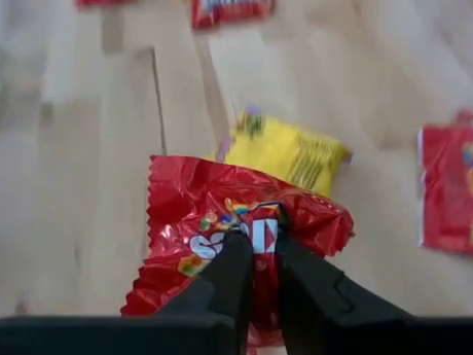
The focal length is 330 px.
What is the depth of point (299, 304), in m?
0.07
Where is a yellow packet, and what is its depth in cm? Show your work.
Location: (285, 154)
Edges: (231, 133), (337, 171)
Span in the image = sqrt((337 - 231)**2 + (171 - 133)**2) = 113 px
Physical span ~ 6.3 cm
Distance = focal length * physical span / span in the image = 330 * 6.3 / 113 = 18.4 cm
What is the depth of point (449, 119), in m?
0.22
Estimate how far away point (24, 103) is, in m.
0.25
